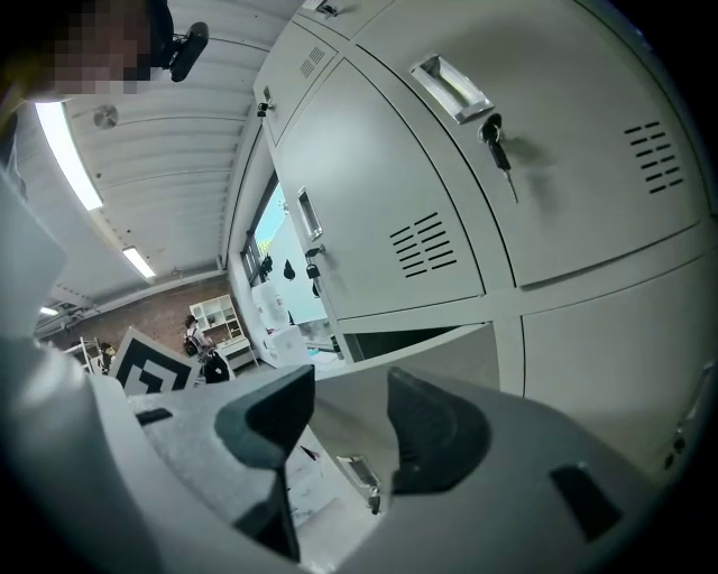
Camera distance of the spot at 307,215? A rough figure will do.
It's roughly 32 cm from the lens.
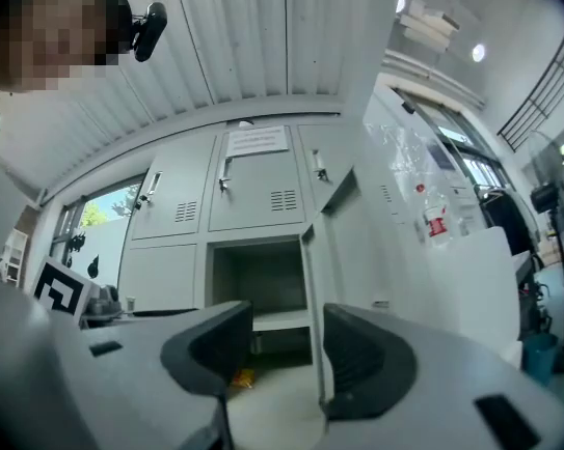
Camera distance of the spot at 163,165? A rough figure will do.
It's roughly 52 cm from the lens.
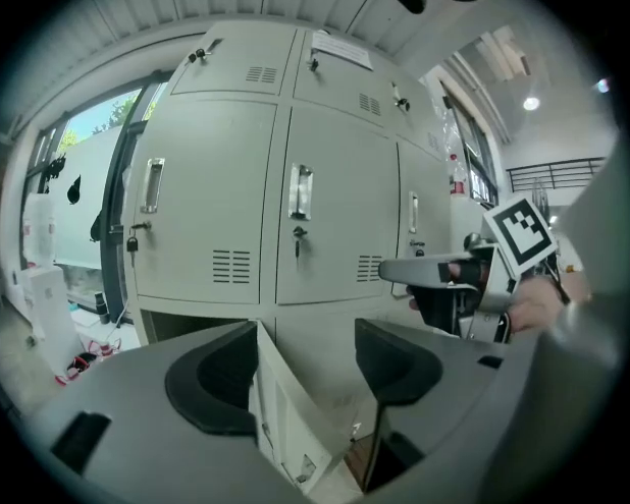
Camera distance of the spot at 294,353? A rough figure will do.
It's roughly 30 cm from the lens.
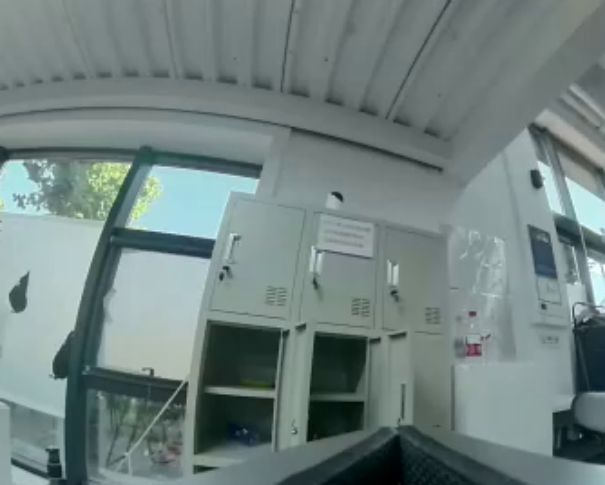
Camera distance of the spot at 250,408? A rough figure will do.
It's roughly 108 cm from the lens.
